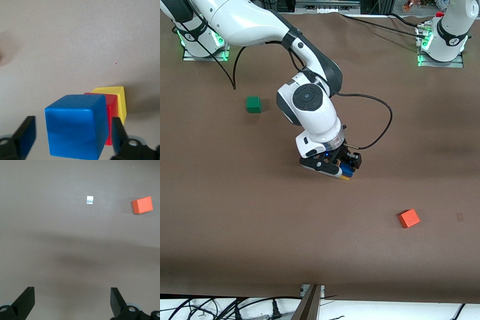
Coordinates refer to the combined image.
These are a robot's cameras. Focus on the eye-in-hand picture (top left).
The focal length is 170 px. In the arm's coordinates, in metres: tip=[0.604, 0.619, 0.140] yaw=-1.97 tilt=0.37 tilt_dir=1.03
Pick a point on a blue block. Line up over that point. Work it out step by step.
Blue block: pixel (76, 125)
Going straight down, the gripper lands at: (75, 124)
Offset right in the image: about 0.005 m
Offset up in the image: about 0.003 m
Image right, in the arm's axes = (cos(yaw), sin(yaw)) = (cos(-1.97), sin(-1.97)) = (-0.389, -0.921)
Image up, in the arm's axes = (-sin(yaw), cos(yaw)) = (0.921, -0.389)
Move = offset right * image right + offset up * image up = 0.005 * (-0.389, -0.921) + 0.003 * (0.921, -0.389) = (0.001, -0.006) m
New position = tip + move = (0.604, 0.619) + (0.001, -0.006) = (0.605, 0.613) m
Length of the move = sqrt(0.001^2 + (-0.006)^2) = 0.006 m
Lined up already (within 0.02 m)? 0.006 < 0.02, so yes
